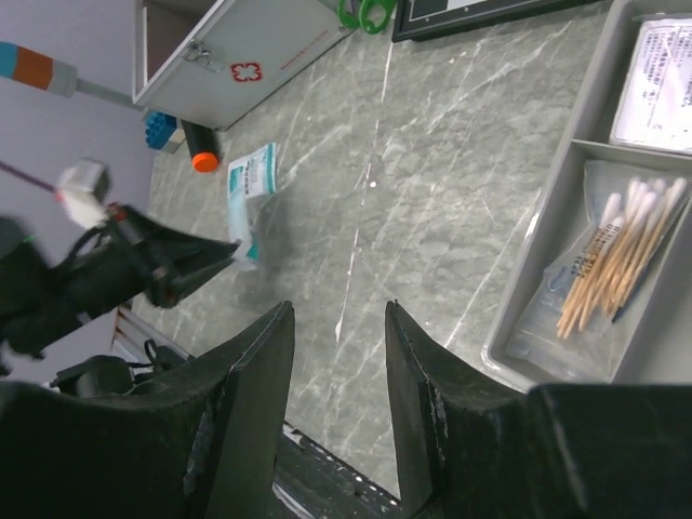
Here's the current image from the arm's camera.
[request] Left of the end effector or right of it, where's the grey tray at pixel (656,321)? Return JSON.
[reply] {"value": "right"}
[request] how much further does the gripper need to advance to be level with the grey tray
I need it in metres. Return JSON.
[reply] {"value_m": 0.044}
